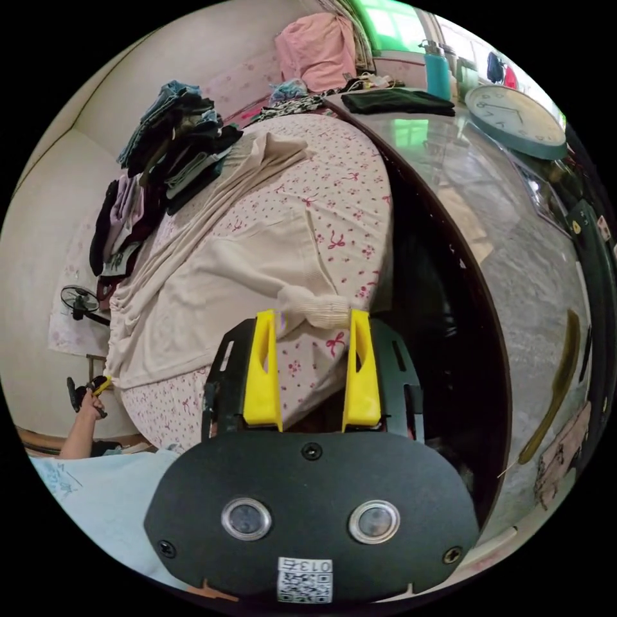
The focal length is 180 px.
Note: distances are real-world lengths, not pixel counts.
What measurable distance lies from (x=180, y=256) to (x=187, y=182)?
0.887 feet

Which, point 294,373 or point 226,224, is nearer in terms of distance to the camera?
point 294,373

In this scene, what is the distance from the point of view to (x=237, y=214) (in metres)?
0.298

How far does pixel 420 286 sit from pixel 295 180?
470 millimetres

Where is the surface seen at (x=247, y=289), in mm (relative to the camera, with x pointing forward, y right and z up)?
(237, -85, 33)

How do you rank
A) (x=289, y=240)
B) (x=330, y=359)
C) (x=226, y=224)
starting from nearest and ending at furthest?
1. (x=330, y=359)
2. (x=289, y=240)
3. (x=226, y=224)

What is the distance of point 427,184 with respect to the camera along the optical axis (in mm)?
165

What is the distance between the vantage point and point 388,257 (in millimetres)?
217

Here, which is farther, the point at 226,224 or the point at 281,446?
the point at 226,224

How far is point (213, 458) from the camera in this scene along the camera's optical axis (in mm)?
40

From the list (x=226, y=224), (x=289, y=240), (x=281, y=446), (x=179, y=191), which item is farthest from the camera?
(x=179, y=191)

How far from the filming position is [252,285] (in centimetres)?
23.6

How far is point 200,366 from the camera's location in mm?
242

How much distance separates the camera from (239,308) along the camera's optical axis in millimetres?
235

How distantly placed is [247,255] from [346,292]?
162mm

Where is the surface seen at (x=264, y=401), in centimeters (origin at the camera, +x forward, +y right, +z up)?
(6.5, -1.8, -3.4)

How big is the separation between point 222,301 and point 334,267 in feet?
0.559

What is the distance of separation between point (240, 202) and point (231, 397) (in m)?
0.368

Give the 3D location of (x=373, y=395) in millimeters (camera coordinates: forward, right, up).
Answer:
(66, 26, -33)

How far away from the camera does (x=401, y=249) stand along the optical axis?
1.857 feet

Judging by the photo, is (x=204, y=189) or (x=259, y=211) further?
(x=204, y=189)

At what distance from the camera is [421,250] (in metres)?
0.491

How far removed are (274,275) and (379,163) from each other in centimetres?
25.2
